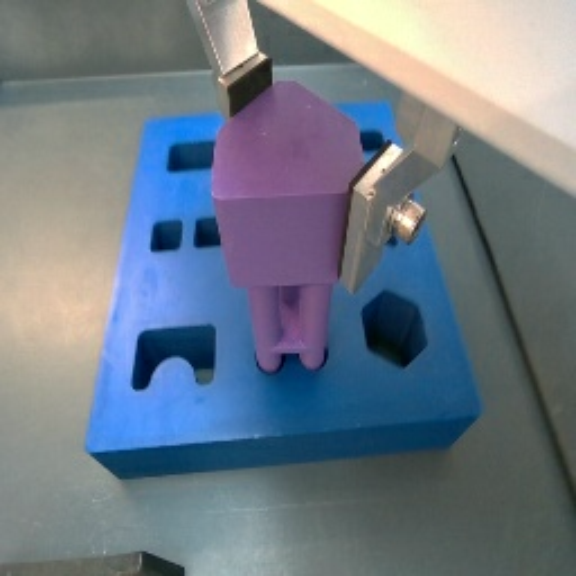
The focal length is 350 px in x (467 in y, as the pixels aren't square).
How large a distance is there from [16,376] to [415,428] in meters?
0.290

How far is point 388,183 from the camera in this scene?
0.108 meters

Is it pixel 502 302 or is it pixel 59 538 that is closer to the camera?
pixel 59 538

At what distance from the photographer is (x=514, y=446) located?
24.3 centimetres

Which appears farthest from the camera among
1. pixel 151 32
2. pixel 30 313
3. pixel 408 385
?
pixel 151 32

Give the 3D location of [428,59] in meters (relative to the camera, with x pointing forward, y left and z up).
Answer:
(0.067, -0.028, 0.033)

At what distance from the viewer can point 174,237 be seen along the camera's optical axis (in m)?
0.279

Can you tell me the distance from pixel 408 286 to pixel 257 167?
0.505 feet

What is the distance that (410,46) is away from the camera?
0.069 metres

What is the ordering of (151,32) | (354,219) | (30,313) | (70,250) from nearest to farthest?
(354,219) → (30,313) → (70,250) → (151,32)

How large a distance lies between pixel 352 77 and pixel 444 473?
35.2cm

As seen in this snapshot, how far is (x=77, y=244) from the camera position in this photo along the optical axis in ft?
1.062

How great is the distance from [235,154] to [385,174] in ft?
0.176

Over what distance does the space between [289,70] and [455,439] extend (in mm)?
366

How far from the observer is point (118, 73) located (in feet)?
1.425

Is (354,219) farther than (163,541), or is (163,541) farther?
(163,541)

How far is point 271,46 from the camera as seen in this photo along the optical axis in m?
0.426

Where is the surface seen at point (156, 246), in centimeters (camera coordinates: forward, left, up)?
(27.1, 9.7, 2.4)

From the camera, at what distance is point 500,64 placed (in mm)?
61

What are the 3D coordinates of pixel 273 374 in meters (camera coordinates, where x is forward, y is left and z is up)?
(0.214, 0.005, -0.040)

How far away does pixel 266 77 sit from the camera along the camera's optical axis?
143 millimetres

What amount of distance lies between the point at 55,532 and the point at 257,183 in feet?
0.731

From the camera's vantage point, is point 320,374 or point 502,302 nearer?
point 320,374
